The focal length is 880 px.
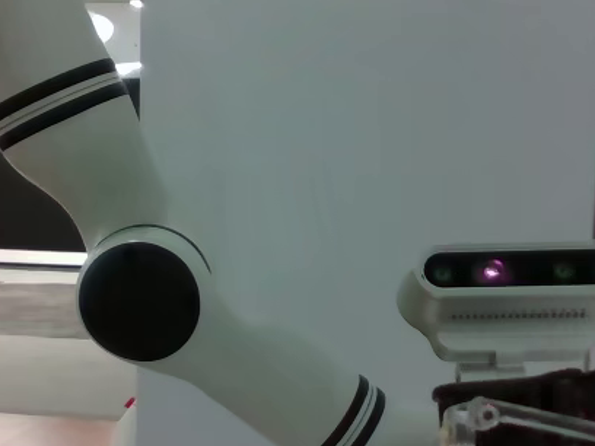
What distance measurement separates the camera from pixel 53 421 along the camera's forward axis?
309.4cm

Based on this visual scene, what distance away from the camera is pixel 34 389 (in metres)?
3.306

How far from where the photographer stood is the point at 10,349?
3667 millimetres

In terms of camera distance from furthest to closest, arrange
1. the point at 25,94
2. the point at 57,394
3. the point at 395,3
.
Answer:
the point at 57,394
the point at 395,3
the point at 25,94

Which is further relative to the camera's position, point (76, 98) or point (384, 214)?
point (384, 214)

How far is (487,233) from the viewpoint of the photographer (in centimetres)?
71.2

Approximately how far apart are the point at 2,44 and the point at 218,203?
36.6 centimetres

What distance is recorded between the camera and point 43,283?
4443 mm

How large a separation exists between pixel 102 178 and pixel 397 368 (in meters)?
0.384

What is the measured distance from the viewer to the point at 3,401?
3.194m

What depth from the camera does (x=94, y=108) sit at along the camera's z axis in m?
0.404

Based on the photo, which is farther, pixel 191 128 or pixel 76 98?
pixel 191 128

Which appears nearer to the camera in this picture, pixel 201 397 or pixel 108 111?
pixel 108 111

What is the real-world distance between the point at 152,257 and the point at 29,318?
3777 mm

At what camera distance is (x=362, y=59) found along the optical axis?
28.46 inches

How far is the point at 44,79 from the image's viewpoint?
1.301ft

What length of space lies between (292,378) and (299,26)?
377mm

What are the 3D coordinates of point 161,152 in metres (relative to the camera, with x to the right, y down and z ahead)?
(-0.116, -0.060, 0.751)

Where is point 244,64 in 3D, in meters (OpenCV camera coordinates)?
(-0.044, -0.132, 0.737)

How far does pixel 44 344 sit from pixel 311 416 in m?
3.502

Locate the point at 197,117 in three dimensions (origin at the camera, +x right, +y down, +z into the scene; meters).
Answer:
(-0.084, -0.089, 0.745)

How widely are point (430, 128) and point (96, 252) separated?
1.259 feet

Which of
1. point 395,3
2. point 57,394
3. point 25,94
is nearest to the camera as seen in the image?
point 25,94
